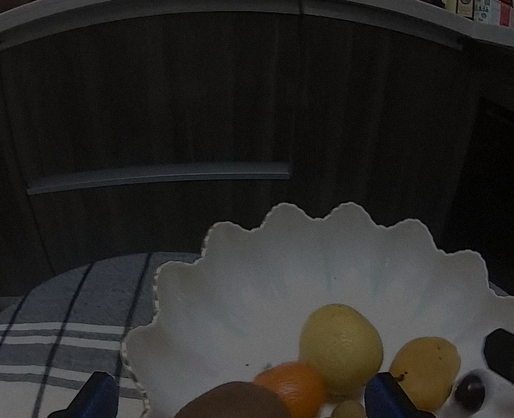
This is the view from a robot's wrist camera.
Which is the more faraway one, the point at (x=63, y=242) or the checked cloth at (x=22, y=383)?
The point at (x=63, y=242), by depth.
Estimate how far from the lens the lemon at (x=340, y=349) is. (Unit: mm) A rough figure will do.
Depth: 187mm.
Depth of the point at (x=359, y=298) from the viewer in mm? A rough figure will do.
It's roughly 283mm from the lens.
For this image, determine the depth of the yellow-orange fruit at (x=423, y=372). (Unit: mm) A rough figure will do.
Estimated at 182mm.
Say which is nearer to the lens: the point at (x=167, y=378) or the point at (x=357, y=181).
I'd say the point at (x=167, y=378).
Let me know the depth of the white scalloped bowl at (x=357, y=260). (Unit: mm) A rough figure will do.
It's 293mm away.
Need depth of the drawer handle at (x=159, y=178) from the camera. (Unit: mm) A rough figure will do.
Depth: 693mm.
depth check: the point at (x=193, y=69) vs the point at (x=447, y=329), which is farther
Farther: the point at (x=193, y=69)
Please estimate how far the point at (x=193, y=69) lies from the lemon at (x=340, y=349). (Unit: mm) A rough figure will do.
I get 566mm.
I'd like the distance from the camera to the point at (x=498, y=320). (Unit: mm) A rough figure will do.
I'd estimate 213mm.
